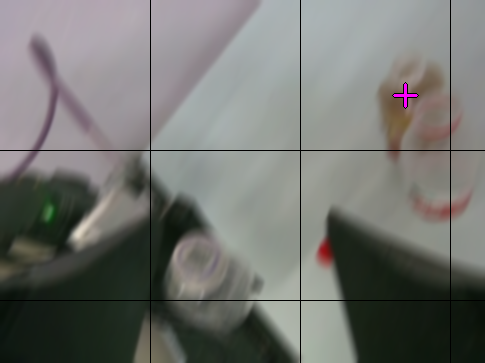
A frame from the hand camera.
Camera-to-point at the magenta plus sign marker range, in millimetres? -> Approximately 308 millimeters.
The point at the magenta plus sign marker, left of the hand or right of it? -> Right.
